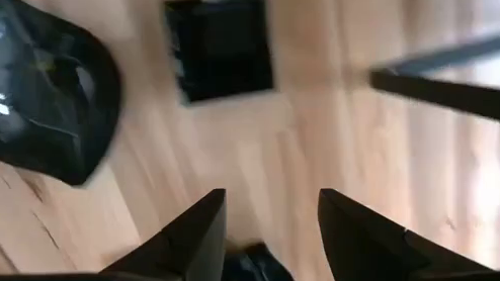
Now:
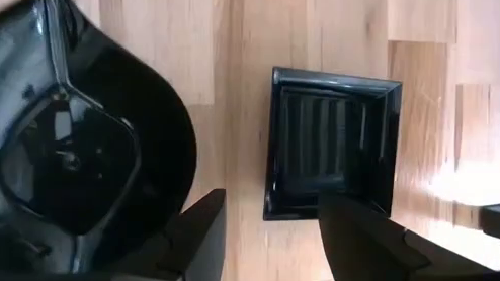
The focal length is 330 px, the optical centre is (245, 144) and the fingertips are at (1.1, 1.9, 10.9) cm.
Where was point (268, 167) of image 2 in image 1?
[176, 71]
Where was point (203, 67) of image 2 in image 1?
[117, 12]
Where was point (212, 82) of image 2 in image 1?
[127, 20]
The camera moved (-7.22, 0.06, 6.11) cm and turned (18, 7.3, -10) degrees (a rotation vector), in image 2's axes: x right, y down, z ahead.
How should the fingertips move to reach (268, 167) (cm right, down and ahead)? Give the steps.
Match in image 1: (176, 71)
Lens distortion: small
Without the rotation = (176, 71) rotated by (-18, -7.3, 10) degrees = (138, 160)
Parallax in x = 138 - 268 = -130 px
Pixels from centre = 138 - 245 = -107 px
Depth = (focal length * move right - pixels from centre * move ahead) / parallax = (330 * (-7.22) - (-107) * 6.11) / (-130) = (-2382.6 - (-653.77)) / (-130) = -1728.83 / (-130) = 13.3 cm
Right of the camera = (x - centre x) * depth / focal length = (268 - 245) * 13.3 / 330 = 0.9 cm
Down from the camera = (y - centre y) * depth / focal length = (167 - 144) * 13.3 / 330 = 0.9 cm
From the fingertips = (right, down, depth) - fingertips = (0.9, 0.9, 13.3) - (1.1, 1.9, 10.9) = (-0.2, -1.0, 2.4) cm
Between the fingers? no
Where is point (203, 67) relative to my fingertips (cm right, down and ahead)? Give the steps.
Match in image 1: (117, 12)
Lens distortion: small
Without the rotation = (117, 12) rotated by (-18, -7.3, 10) degrees = (95, 95)
Parallax in x = 95 - 203 = -108 px
Pixels from centre = 95 - 245 = -150 px
Depth = (focal length * move right - pixels from centre * move ahead) / parallax = (330 * (-7.22) - (-150) * 6.11) / (-108) = (-2382.6 - (-916.5)) / (-108) = -1466.1 / (-108) = 13.6 cm
Right of the camera = (x - centre x) * depth / focal length = (203 - 245) * 13.6 / 330 = -1.7 cm
Down from the camera = (y - centre y) * depth / focal length = (67 - 144) * 13.6 / 330 = -3.2 cm
From the fingertips = (right, down, depth) - fingertips = (-1.7, -3.2, 13.6) - (1.1, 1.9, 10.9) = (-2.8, -5.1, 2.7) cm
Between the fingers? no
